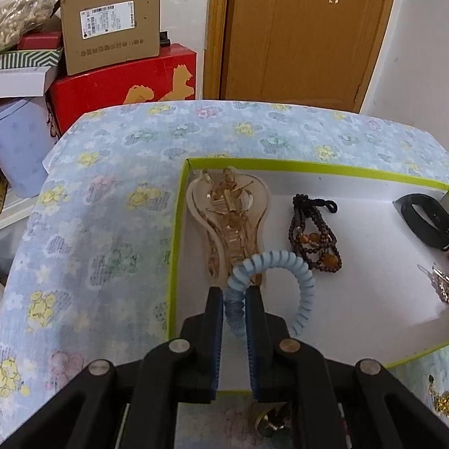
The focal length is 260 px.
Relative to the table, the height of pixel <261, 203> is 0.04 m.
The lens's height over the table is 0.15 m.
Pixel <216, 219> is 0.04 m above the table.
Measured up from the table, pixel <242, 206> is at 0.04 m.
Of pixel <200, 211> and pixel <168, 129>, pixel <168, 129> is lower.
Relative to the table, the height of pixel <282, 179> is 0.02 m.
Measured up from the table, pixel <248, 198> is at 0.04 m.
